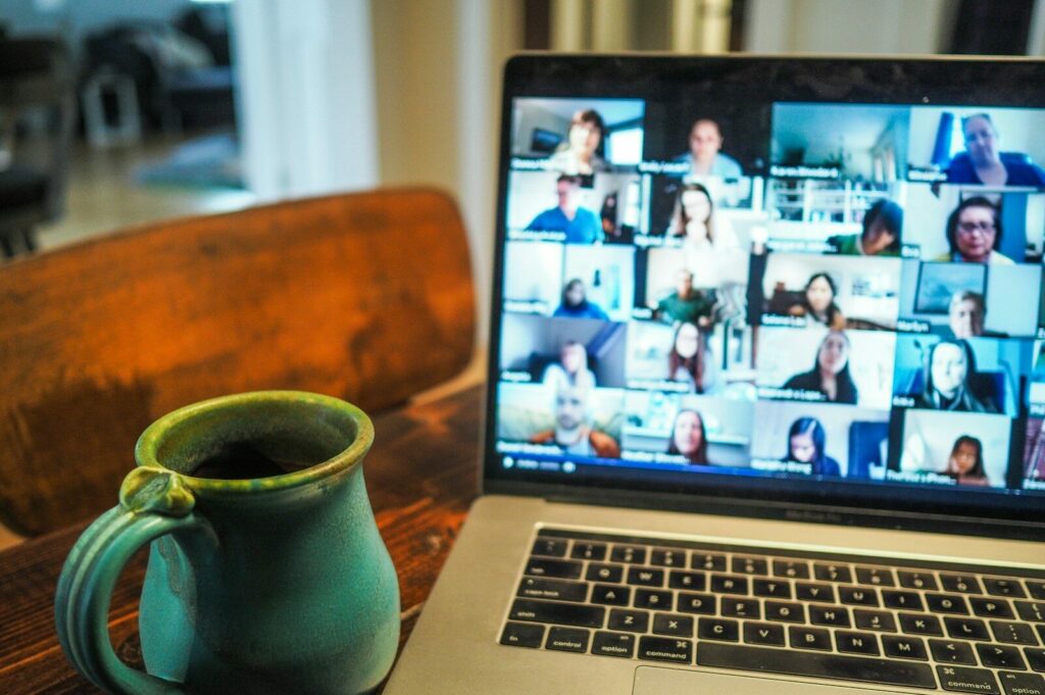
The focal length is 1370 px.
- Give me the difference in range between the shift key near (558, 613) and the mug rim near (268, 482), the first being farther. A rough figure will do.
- ~10cm
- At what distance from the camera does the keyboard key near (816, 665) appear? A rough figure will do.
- ~53cm
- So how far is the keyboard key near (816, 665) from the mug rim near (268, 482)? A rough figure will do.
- ~22cm
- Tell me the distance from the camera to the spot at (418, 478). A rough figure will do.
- ~71cm
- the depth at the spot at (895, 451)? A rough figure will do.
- ~62cm
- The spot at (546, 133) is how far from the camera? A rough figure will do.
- ~64cm
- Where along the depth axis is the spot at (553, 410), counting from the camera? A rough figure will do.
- ~65cm
